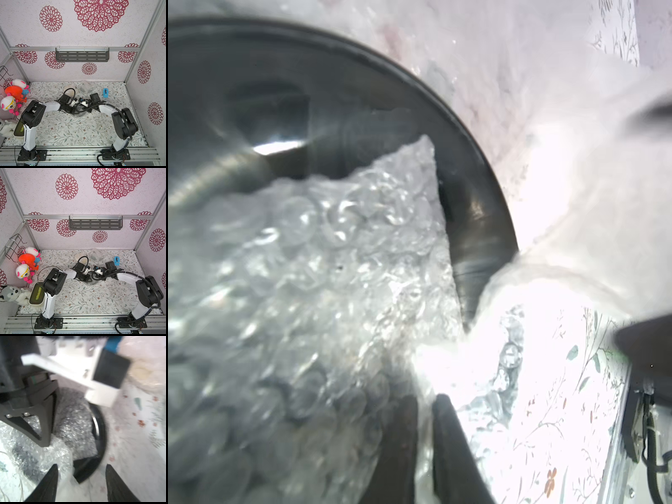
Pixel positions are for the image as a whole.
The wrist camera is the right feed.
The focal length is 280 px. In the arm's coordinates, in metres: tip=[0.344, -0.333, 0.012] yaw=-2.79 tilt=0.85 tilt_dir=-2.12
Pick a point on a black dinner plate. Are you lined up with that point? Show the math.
Black dinner plate: at (179, 109)
Going straight down, the gripper lands at: (418, 397)
Error right in the picture: about -0.065 m
Error up in the picture: about 0.076 m
Picture right, in the arm's axes = (cos(yaw), sin(yaw)) = (cos(-2.79), sin(-2.79)) = (-0.939, -0.344)
Picture up, in the arm's axes = (-sin(yaw), cos(yaw)) = (0.344, -0.939)
Move = error right * picture right + error up * picture up = -0.065 * (-0.939, -0.344) + 0.076 * (0.344, -0.939) = (0.087, -0.049) m
Target = tip + move = (0.344, -0.333) + (0.087, -0.049) = (0.431, -0.382) m
Length of the move = sqrt(0.087^2 + (-0.049)^2) = 0.100 m
Lined up (within 0.02 m)? 0.100 >= 0.02, so no
